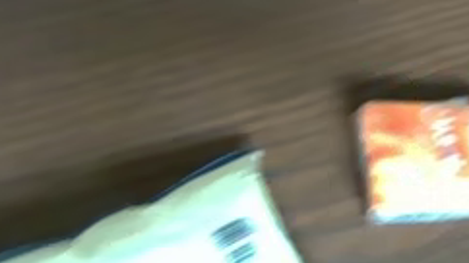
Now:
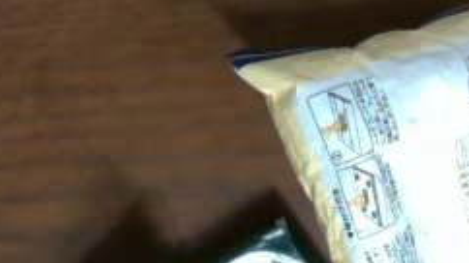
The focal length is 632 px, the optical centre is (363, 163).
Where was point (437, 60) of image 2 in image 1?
[171, 245]
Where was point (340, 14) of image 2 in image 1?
[81, 186]
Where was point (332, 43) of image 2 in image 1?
[75, 222]
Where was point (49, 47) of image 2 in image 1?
out of view
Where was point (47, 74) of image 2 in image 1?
out of view
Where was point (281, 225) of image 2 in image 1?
out of view
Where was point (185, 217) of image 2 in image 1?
out of view
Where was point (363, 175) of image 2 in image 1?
out of view
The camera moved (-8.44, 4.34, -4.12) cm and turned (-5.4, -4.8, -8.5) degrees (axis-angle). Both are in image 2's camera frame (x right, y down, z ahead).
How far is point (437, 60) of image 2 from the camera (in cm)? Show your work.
Match in image 1: (171, 245)
Lens distortion: small
Without the rotation = (171, 245) rotated by (5.4, 4.8, 8.5) degrees = (223, 160)
Parallax in x = 223 - 437 = -214 px
Pixels from centre = 223 - 363 = -140 px
Depth = (focal length · move right - pixels from centre · move ahead) / parallax = (632 · (-8.44) - (-140) · (-4.12)) / (-214) = (-5334.08 - 576.8) / (-214) = -5910.88 / (-214) = 27.6 cm
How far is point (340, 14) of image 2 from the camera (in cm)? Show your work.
Match in image 1: (81, 186)
Lens distortion: small
Without the rotation = (81, 186) rotated by (5.4, 4.8, 8.5) degrees = (145, 90)
Parallax in x = 145 - 340 = -195 px
Pixels from centre = 145 - 363 = -218 px
Depth = (focal length · move right - pixels from centre · move ahead) / parallax = (632 · (-8.44) - (-218) · (-4.12)) / (-195) = (-5334.08 - 898.16) / (-195) = -6232.24 / (-195) = 32.0 cm
